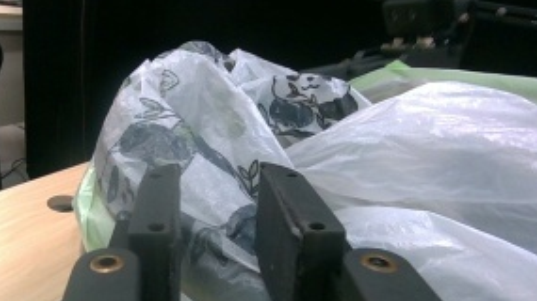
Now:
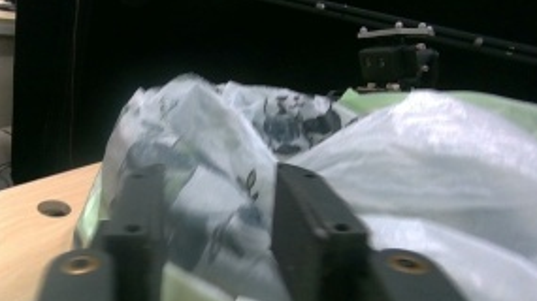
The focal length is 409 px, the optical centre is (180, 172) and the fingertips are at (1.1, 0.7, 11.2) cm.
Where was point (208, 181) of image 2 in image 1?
[208, 169]
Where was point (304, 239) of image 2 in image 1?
[283, 238]
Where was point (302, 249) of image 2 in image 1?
[281, 247]
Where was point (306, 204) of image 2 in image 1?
[284, 203]
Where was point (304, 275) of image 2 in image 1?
[282, 274]
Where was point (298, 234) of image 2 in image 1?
[278, 232]
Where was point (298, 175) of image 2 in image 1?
[281, 175]
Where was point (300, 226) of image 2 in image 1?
[280, 225]
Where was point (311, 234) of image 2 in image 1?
[289, 232]
